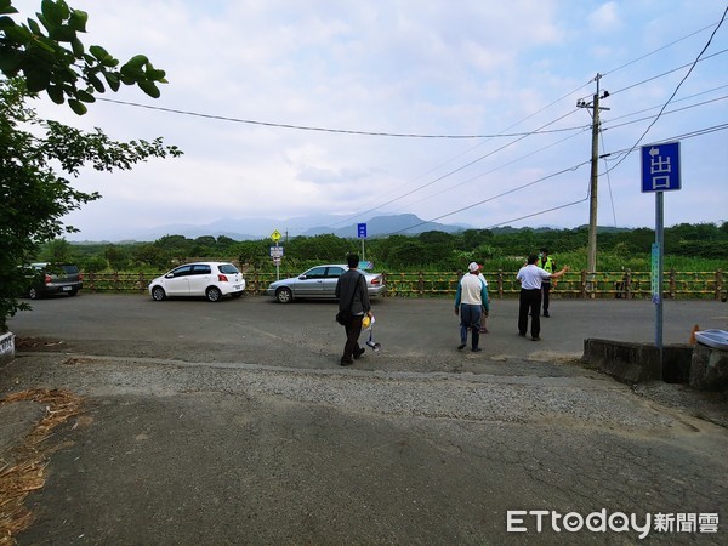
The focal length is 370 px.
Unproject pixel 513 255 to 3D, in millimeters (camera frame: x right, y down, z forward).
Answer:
(15082, -1771, 37656)

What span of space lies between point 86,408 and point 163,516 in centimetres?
245

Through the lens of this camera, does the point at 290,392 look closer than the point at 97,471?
No

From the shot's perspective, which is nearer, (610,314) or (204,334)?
(204,334)

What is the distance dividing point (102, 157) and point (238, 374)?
4912 mm

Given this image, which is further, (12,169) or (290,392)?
(12,169)

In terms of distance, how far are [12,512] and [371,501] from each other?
2.39 meters

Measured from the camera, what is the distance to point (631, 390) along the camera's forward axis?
468 centimetres

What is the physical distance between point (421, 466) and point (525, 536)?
0.90m

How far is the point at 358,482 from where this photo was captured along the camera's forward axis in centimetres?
281

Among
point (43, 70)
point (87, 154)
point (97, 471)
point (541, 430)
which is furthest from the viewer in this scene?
point (87, 154)

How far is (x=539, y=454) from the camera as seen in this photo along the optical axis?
322cm

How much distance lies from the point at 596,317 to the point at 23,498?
11.8 metres

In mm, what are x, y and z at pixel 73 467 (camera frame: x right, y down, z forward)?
(-2341, 1569, 3014)

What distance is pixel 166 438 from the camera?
346 centimetres

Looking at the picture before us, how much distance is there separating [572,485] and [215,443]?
9.67 ft

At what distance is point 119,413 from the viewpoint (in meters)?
4.02

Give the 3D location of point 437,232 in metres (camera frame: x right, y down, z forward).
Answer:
(10.96, -6.07, 55.88)

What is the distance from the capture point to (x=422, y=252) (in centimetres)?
4084

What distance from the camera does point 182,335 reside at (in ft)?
27.8

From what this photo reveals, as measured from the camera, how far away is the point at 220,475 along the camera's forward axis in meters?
2.90

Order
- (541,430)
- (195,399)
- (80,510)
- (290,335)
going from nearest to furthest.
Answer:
(80,510), (541,430), (195,399), (290,335)

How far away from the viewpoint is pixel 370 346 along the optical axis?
6.71m
